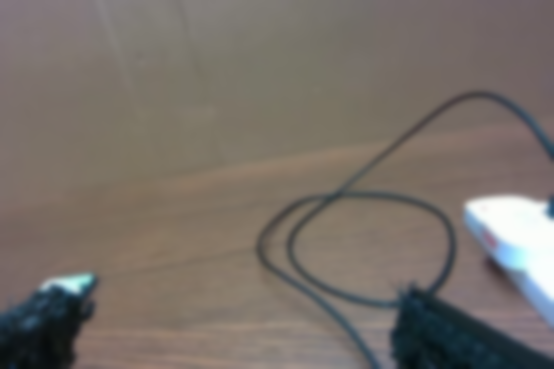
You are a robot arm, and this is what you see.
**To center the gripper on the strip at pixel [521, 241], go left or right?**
That's right.

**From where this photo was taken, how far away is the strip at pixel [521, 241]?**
Estimated at 254 millimeters.

